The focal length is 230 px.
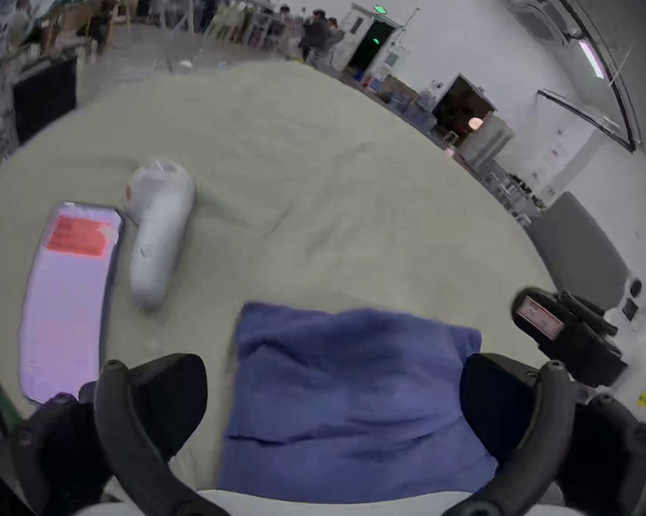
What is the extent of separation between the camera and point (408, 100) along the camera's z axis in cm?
480.7

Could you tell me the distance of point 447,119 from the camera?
568.0 centimetres

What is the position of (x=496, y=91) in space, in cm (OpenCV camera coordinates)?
(511.6, -486.0, 419.0)

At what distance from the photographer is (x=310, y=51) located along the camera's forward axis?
120.73 inches

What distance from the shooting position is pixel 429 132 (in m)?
5.604

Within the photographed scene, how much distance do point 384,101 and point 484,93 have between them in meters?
3.254

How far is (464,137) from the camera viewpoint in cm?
595.4

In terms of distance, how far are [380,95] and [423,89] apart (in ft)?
4.623

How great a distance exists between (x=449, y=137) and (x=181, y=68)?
7.597 m

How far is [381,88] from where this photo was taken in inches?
188.20

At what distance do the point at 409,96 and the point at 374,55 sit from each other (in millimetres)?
1654

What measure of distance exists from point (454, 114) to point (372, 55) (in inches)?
123.40

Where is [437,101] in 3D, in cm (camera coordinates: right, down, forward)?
(328.0, -446.6, 498.1)

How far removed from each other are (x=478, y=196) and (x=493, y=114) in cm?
728.6

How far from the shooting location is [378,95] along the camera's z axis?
4.894 metres

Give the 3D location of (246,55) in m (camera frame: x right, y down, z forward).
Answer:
(-1.258, -3.191, 2.534)

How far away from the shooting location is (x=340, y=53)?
455.6 cm

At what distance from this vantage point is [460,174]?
0.925 meters
